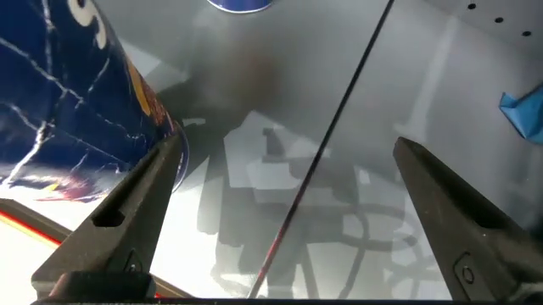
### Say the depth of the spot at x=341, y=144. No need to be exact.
About 0.22 m.

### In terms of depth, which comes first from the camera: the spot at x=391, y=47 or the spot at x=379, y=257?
Should be the spot at x=379, y=257.

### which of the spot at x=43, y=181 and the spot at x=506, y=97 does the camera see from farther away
Looks like the spot at x=506, y=97.

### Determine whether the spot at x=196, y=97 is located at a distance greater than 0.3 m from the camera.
no

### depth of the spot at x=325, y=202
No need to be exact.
The camera is 0.20 m from the spot at x=325, y=202.

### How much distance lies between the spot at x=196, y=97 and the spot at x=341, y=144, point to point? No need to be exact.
0.12 m or so.

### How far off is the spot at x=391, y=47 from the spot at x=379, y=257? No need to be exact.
Around 0.18 m.

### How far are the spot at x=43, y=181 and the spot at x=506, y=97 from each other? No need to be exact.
It comes to 0.32 m.

